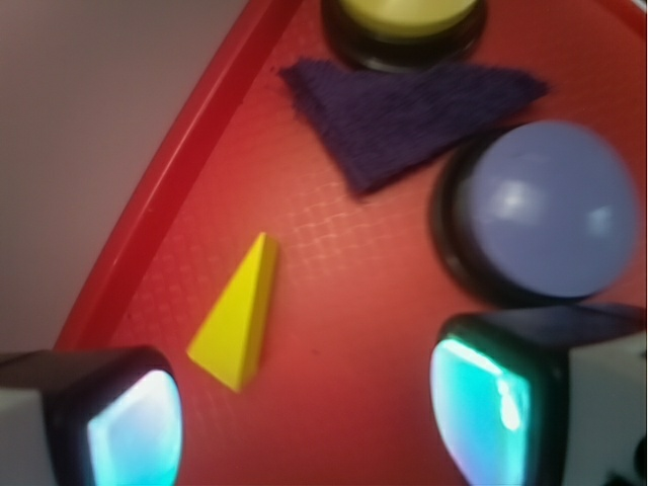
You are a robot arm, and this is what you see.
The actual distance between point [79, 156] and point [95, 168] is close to 0.01 metres.
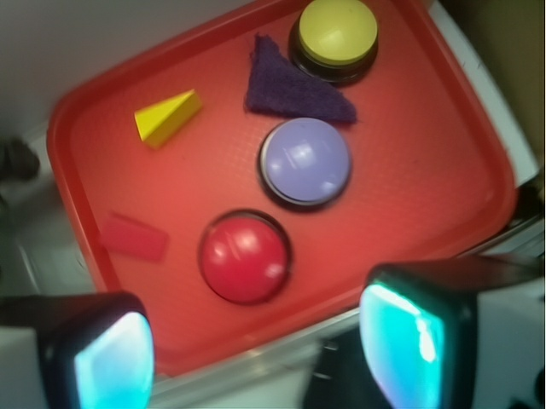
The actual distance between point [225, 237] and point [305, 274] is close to 0.08 metres.
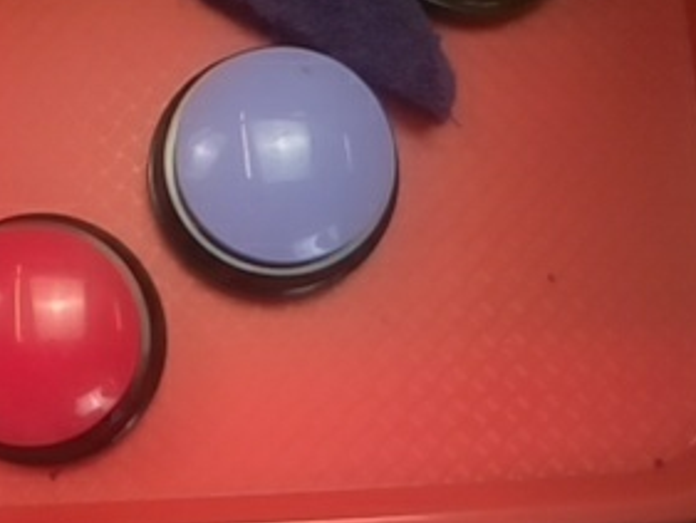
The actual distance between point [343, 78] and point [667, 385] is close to 0.17 metres.
